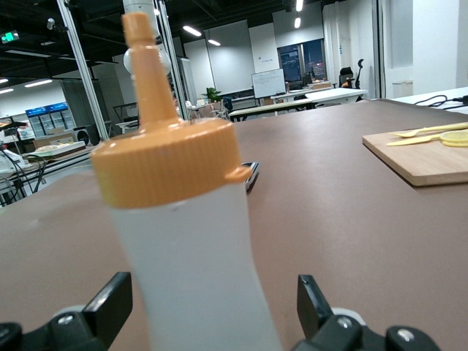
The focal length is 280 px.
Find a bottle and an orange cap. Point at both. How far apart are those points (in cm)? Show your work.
Bottle: pixel (171, 178), depth ~ 8.2 cm
Orange cap: pixel (176, 160), depth ~ 8.1 cm
Offset in the image plane ~ 0.5 cm
Depth offset = 8.2 - 8.1 = 0.1 cm
Distance = sqrt(offset in the image plane**2 + depth offset**2) = sqrt(0.5**2 + 0.1**2) = 0.5 cm
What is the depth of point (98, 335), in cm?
11.3
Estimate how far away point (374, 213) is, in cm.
34.3
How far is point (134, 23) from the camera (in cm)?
9.2
